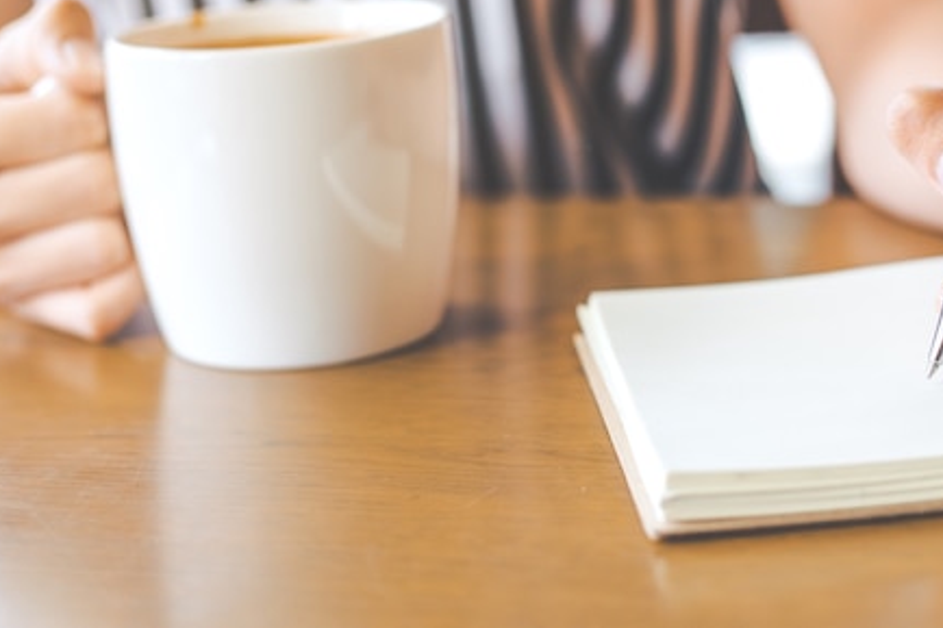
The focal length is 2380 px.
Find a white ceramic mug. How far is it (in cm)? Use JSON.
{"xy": [292, 174], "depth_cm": 59.2}
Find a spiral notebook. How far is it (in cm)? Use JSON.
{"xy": [850, 405], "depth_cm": 53.2}
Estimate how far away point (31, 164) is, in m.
0.652
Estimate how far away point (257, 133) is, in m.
0.588
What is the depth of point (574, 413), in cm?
57.2
